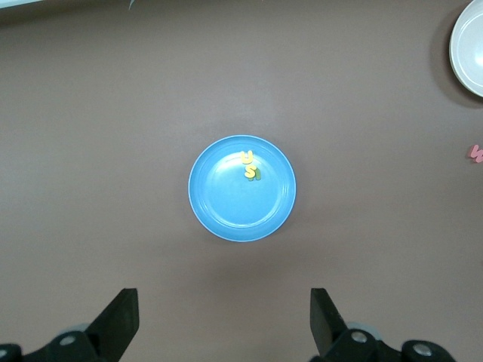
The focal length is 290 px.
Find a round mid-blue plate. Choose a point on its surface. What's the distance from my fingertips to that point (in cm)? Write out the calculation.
Where the fingertips would meet: at (225, 294), depth ≈ 16.4 cm
Round mid-blue plate: at (242, 190), depth ≈ 55.7 cm
Ahead = object depth - fingertip depth = 55.7 - 16.4 = 39.3 cm
Right of the fingertips ≈ 0.8 cm
Down from the fingertips ≈ -5.1 cm
Total distance = sqrt(ahead^2 + right^2 + down^2) = sqrt(39.3^2 + 0.8^2 + (-5.1)^2) = 39.6 cm
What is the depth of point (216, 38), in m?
0.544
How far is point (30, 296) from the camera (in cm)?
57.6
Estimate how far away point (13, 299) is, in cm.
57.6
